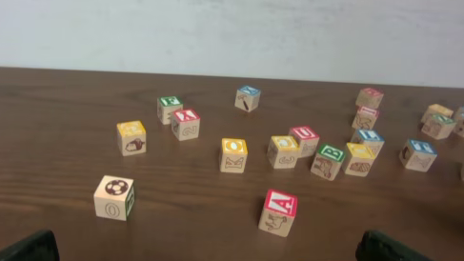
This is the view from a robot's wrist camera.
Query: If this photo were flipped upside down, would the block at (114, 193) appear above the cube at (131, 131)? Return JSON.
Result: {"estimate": "yes"}
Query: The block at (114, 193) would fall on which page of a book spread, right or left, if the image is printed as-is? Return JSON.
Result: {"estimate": "left"}
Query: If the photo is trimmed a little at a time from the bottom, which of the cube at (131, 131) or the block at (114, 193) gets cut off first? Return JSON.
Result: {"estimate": "the block"}
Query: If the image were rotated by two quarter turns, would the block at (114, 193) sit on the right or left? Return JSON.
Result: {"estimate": "right"}
